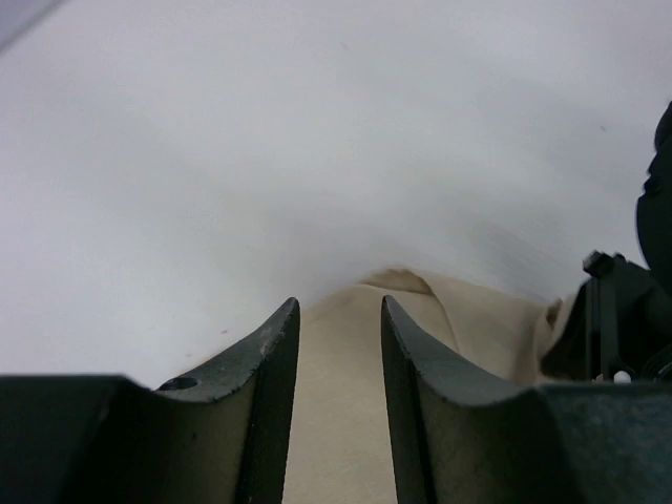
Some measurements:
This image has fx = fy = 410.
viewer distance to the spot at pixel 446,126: 14 inches
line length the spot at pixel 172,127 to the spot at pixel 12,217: 6 inches
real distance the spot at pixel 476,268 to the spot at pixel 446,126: 5 inches
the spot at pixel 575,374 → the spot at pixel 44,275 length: 15 inches
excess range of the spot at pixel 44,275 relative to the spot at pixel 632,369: 6 inches
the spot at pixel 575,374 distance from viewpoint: 9 inches
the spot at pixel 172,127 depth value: 14 inches
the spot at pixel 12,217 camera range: 13 inches
